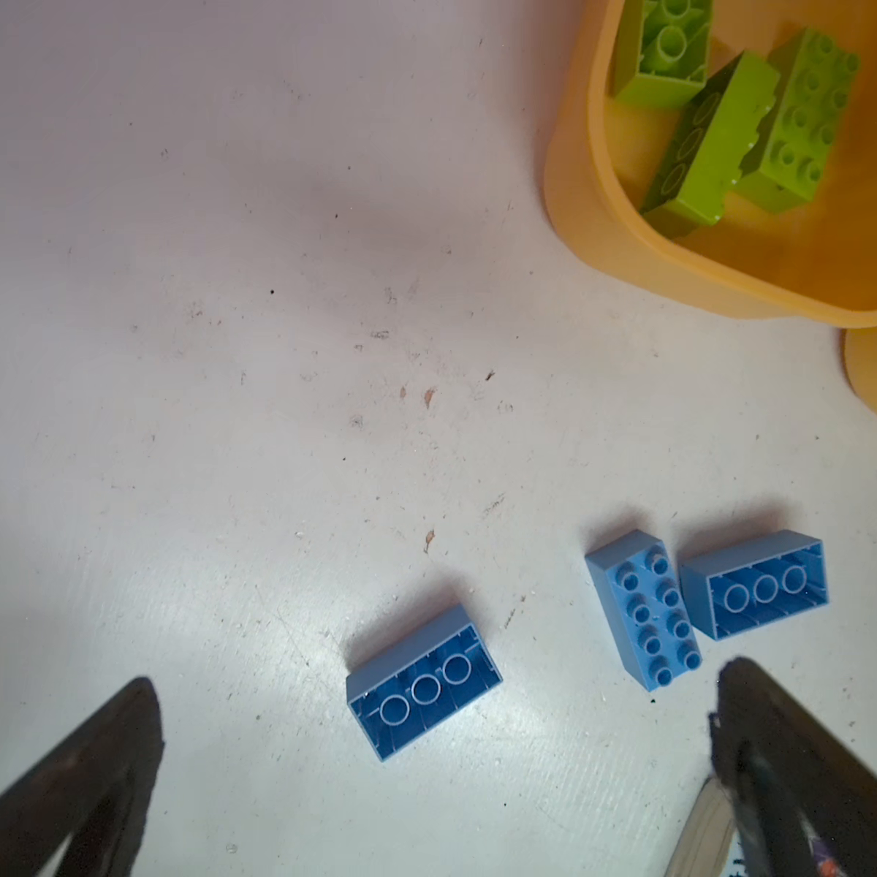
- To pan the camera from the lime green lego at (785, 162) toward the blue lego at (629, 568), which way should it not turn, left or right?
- Right
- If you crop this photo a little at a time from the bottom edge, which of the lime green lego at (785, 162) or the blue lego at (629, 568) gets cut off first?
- The blue lego
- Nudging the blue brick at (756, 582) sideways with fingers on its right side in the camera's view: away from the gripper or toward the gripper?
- Toward the gripper
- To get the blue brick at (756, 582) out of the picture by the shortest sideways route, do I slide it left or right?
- Right
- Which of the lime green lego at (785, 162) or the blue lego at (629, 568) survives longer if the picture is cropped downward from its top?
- The blue lego
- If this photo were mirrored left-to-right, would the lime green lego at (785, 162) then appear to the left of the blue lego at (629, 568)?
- Yes
